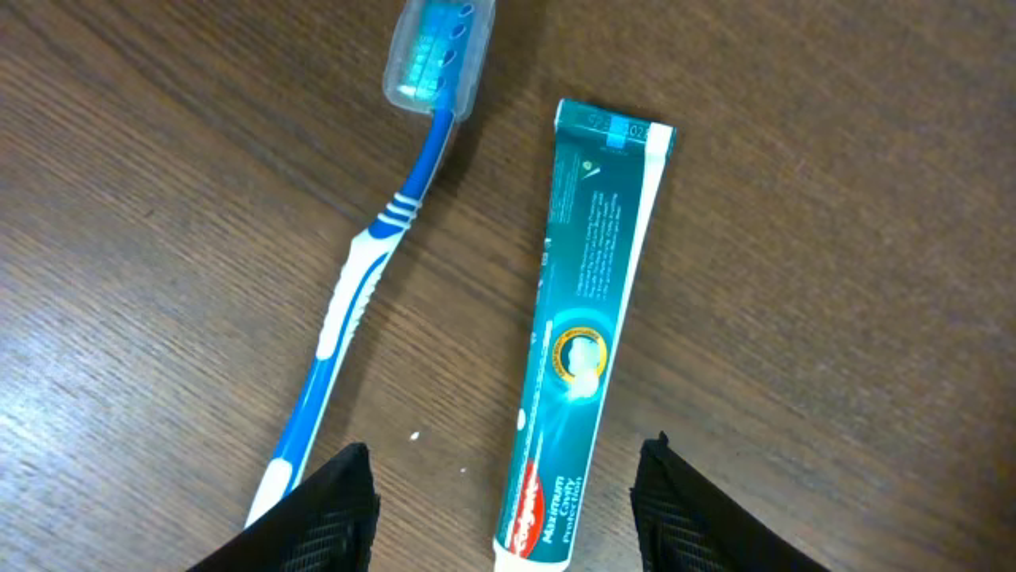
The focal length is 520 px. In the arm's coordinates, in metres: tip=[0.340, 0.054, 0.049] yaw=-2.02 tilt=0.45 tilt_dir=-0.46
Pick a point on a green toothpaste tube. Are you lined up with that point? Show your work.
Green toothpaste tube: pixel (611, 150)
Going straight down, the gripper lands at: (504, 399)
Error right in the picture: about 0.028 m
Error up in the picture: about 0.072 m
Picture right, in the arm's axes = (cos(yaw), sin(yaw)) = (cos(-2.02), sin(-2.02)) = (-0.434, -0.901)
Picture up, in the arm's axes = (-sin(yaw), cos(yaw)) = (0.901, -0.434)
Move = error right * picture right + error up * picture up = 0.028 * (-0.434, -0.901) + 0.072 * (0.901, -0.434) = (0.053, -0.056) m
Goal = tip + move = (0.340, 0.054) + (0.053, -0.056) = (0.393, -0.002) m
Distance to move = sqrt(0.053^2 + (-0.056)^2) = 0.077 m
Lined up (within 0.02 m)? 0.077 >= 0.02, so no
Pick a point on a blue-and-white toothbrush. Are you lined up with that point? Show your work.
Blue-and-white toothbrush: pixel (442, 30)
Going straight down, the gripper lands at: (504, 399)
Error right in the picture: about -0.018 m
Error up in the picture: about 0.102 m
Picture right, in the arm's axes = (cos(yaw), sin(yaw)) = (cos(-2.02), sin(-2.02)) = (-0.434, -0.901)
Picture up, in the arm's axes = (-sin(yaw), cos(yaw)) = (0.901, -0.434)
Move = error right * picture right + error up * picture up = -0.018 * (-0.434, -0.901) + 0.102 * (0.901, -0.434) = (0.100, -0.028) m
Goal = tip + move = (0.340, 0.054) + (0.100, -0.028) = (0.440, 0.026) m
Distance to move = sqrt(0.100^2 + (-0.028)^2) = 0.104 m
Lined up (within 0.02 m)? 0.104 >= 0.02, so no
